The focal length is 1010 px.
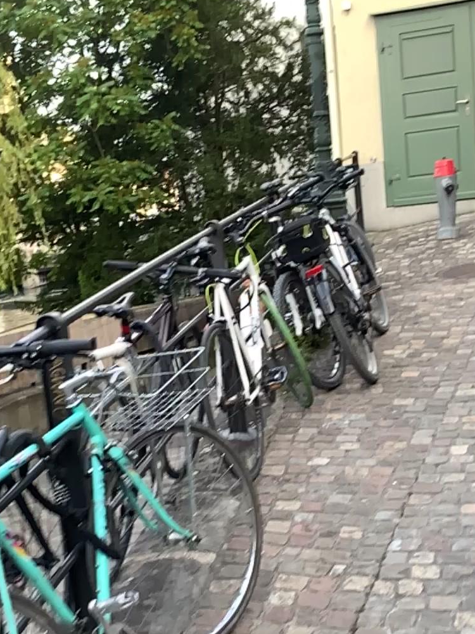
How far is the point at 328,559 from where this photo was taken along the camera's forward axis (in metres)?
3.38

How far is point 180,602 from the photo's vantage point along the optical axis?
122 inches

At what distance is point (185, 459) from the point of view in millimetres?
2998

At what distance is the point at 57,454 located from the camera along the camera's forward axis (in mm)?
2542

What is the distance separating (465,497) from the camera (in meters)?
3.77

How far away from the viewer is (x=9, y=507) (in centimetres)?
227

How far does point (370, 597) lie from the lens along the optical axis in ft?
10.1

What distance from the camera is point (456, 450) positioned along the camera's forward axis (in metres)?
4.26

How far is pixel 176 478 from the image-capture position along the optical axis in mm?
3078
